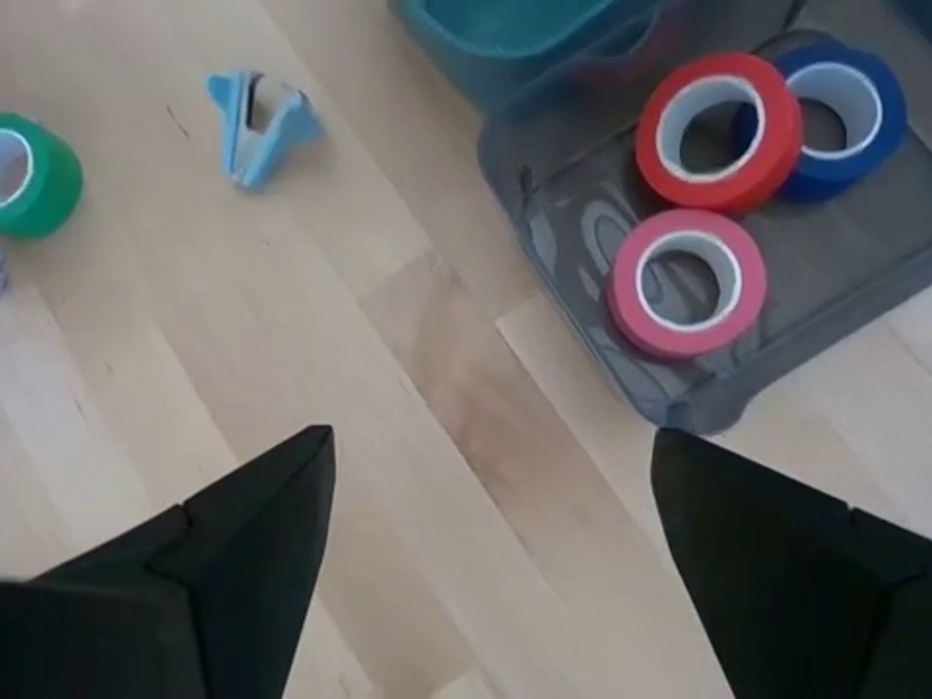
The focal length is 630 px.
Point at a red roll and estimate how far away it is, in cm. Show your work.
Position in the image: (721, 78)
Opposite edges: (641, 118), (802, 144)
Size in the image = sqrt((802 - 641)^2 + (144 - 118)^2) = 163 px
True size ≈ 6.5 cm
Depth = focal length * true size / size in the image = 630 * 6.5 / 163 = 25.1 cm
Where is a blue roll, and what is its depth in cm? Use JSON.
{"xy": [837, 76], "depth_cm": 26.7}
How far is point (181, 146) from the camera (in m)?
0.338
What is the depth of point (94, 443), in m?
0.322
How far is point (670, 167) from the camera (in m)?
0.269
